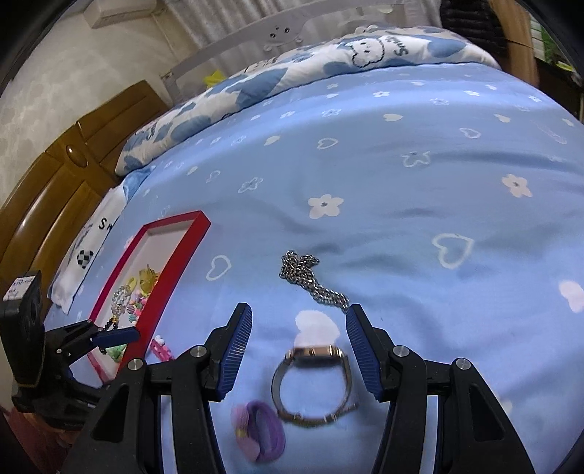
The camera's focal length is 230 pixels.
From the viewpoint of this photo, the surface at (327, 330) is 6 inches away.
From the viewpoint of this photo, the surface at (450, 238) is 7 inches away.
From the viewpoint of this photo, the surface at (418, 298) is 6 inches away.
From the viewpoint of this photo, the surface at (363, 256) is 8 inches away.
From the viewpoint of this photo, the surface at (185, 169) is 22 inches away.
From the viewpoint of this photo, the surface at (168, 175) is 24 inches away.
